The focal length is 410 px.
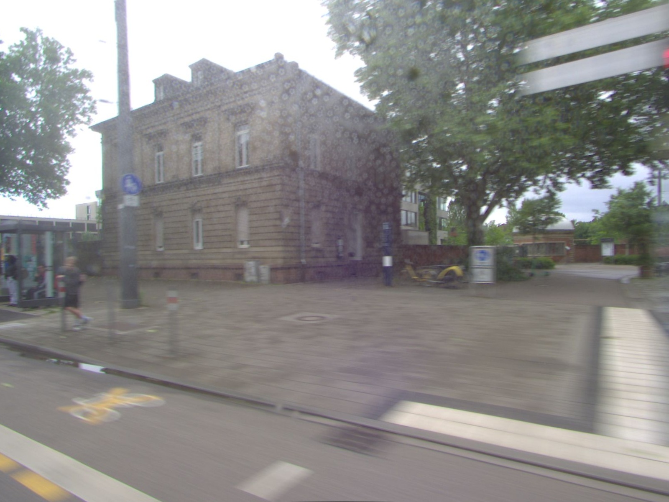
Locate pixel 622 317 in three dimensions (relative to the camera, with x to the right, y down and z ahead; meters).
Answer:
(7.12, 1.58, 10.02)

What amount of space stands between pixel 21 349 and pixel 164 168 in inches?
734

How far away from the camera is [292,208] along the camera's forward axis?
770 inches

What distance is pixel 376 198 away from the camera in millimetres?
26512

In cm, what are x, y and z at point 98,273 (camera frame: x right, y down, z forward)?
(-1607, 148, 2811)

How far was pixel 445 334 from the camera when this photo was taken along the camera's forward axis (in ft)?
26.1

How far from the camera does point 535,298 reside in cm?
1425

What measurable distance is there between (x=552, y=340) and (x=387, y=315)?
13.6 feet

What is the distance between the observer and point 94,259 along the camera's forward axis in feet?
94.0

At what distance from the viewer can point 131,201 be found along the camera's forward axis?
39.3 ft

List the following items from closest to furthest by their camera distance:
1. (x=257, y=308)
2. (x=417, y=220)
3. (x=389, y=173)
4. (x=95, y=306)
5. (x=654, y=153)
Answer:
1. (x=257, y=308)
2. (x=95, y=306)
3. (x=654, y=153)
4. (x=389, y=173)
5. (x=417, y=220)

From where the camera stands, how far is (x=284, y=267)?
1897 centimetres

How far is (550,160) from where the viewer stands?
15287mm

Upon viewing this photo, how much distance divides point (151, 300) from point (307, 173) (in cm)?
973

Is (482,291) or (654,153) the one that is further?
(654,153)

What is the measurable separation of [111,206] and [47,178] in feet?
24.0

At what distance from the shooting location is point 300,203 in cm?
2002

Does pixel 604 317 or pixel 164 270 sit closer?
pixel 604 317

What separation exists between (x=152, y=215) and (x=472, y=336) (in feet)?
72.0

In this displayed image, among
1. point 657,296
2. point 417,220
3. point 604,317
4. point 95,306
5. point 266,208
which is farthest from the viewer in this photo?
point 417,220

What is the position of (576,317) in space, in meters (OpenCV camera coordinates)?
(5.94, 1.56, 9.97)

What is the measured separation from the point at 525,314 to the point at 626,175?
55.3 ft

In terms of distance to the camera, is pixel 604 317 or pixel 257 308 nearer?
pixel 604 317
